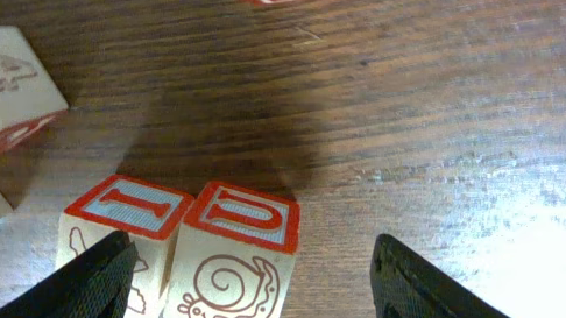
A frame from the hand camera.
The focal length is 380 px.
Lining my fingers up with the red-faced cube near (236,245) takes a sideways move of 3 millimetres left.
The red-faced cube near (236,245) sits 92 millimetres from the camera.
